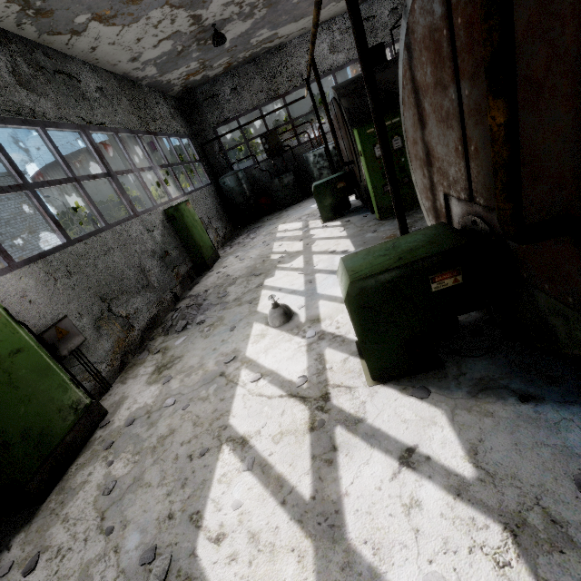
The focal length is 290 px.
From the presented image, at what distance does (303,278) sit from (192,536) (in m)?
4.96

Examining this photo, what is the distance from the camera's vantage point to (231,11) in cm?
907

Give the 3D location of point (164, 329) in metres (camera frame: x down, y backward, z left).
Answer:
(0.94, -7.05, 3.05)

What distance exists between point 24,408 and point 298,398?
3.62 m

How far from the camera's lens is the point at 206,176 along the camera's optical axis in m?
15.3

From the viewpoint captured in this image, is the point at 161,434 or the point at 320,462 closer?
the point at 320,462

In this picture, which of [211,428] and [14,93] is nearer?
[211,428]

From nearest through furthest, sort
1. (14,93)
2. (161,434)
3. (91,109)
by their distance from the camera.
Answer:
1. (161,434)
2. (14,93)
3. (91,109)

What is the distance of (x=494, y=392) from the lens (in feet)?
8.93

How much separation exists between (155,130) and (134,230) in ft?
18.4

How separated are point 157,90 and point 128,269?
988 centimetres

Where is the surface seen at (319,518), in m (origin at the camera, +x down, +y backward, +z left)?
(1.86, -2.37, -0.23)

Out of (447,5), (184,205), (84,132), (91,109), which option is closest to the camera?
(447,5)

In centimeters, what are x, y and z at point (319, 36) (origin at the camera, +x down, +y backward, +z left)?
(-1179, -1350, -133)

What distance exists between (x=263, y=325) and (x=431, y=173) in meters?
3.64

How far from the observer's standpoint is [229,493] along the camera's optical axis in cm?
285

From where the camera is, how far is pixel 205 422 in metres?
3.84

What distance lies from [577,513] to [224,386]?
3.77 meters

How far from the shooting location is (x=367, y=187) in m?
8.67

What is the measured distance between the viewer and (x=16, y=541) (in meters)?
3.32

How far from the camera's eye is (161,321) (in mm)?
7797

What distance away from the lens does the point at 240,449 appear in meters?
3.25

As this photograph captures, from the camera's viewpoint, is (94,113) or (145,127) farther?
(145,127)
